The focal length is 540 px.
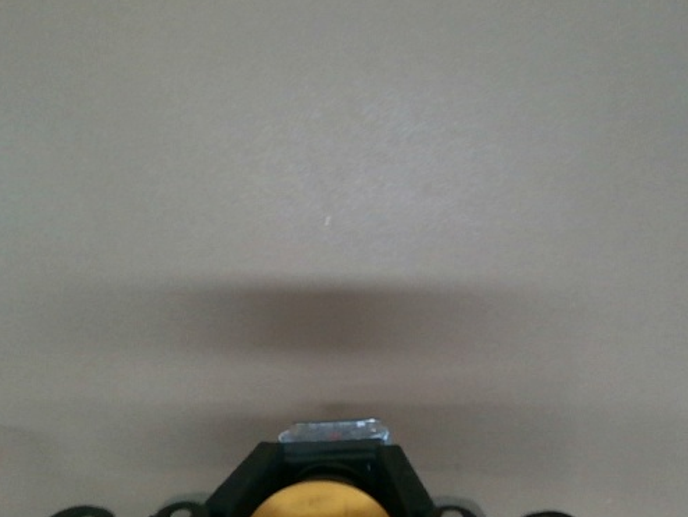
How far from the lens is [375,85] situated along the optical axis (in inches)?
9.27

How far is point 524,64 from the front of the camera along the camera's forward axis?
23.4cm

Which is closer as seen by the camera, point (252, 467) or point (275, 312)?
point (252, 467)

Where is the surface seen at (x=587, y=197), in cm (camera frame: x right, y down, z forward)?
(10.8, -2.7, 23.5)

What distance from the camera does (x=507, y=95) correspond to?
9.22 inches

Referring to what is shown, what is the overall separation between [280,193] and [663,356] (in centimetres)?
18.8

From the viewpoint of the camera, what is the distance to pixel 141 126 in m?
0.24

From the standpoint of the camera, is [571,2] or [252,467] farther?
[571,2]

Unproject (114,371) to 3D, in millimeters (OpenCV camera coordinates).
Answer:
(-102, 50, 242)

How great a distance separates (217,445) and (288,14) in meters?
0.19

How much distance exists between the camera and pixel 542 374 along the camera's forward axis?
238 mm

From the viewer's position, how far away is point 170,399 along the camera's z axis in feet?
0.79

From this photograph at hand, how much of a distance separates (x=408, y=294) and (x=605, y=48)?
0.14m

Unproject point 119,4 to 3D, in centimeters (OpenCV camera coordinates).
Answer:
(-9.6, -10.8, 23.7)

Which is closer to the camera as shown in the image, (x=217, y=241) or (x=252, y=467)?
(x=252, y=467)

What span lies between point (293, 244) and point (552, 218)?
11.5cm

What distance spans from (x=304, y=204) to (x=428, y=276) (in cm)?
6.3

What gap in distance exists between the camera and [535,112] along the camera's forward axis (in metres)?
0.23

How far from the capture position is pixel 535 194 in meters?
0.23

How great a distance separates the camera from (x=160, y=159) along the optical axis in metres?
0.24

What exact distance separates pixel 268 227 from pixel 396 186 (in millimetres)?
59
